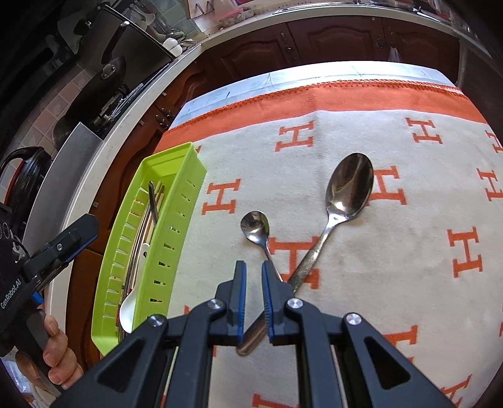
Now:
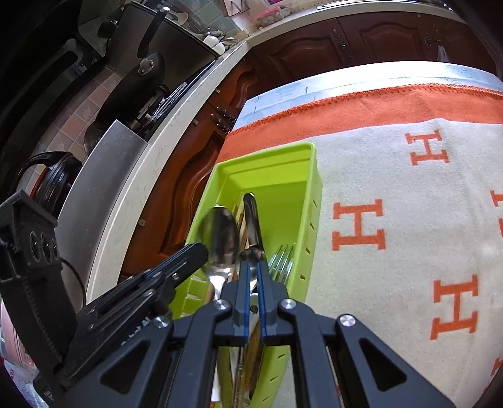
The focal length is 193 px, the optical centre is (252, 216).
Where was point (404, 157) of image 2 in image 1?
[270, 146]
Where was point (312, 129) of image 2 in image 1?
[215, 129]
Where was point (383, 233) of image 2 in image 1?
[234, 202]
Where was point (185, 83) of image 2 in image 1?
[141, 84]
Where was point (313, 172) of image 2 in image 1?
[186, 164]
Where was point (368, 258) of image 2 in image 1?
[221, 219]
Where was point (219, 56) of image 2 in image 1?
[175, 58]
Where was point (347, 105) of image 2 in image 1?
[248, 107]
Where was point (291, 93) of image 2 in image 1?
[217, 97]
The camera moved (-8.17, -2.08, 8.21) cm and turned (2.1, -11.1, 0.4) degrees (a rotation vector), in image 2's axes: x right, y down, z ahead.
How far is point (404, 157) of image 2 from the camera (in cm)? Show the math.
Same point in image 1: (270, 146)
Lens distortion: too large to triangulate
Depth by eye ~ 13.6 cm
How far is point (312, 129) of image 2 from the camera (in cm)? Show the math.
Same point in image 1: (215, 129)
Lens distortion: too large to triangulate
Depth by eye ~ 22.2 cm
